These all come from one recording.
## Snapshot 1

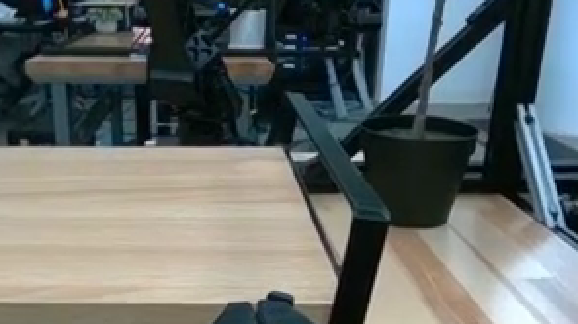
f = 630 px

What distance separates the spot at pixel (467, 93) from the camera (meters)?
0.790 m
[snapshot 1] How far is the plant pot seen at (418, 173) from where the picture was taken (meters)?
0.648 m
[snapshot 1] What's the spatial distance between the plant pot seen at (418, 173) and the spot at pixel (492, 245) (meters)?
0.099 m
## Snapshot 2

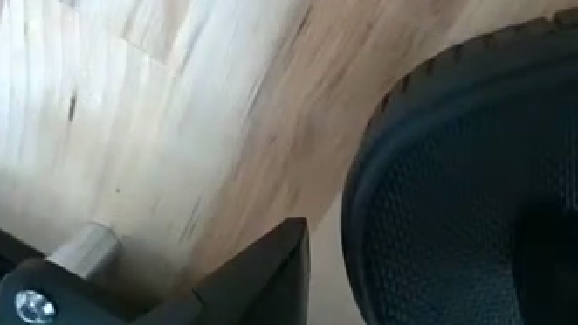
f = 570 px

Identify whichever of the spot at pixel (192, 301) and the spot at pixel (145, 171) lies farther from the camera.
the spot at pixel (145, 171)
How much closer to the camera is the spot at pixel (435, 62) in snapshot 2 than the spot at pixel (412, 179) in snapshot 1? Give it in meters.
0.547 m
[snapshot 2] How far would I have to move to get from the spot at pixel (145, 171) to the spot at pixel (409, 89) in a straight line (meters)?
0.072 m
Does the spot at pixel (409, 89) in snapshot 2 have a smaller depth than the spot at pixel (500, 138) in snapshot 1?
yes
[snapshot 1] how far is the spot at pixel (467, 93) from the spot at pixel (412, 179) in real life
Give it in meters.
0.189 m
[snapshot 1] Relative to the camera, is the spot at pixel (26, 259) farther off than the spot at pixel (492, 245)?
no
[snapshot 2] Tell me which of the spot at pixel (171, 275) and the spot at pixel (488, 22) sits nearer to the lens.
the spot at pixel (488, 22)
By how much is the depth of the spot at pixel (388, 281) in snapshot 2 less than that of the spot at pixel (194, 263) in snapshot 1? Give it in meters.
0.099 m
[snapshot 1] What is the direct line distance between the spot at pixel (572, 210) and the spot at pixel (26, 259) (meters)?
0.638 m
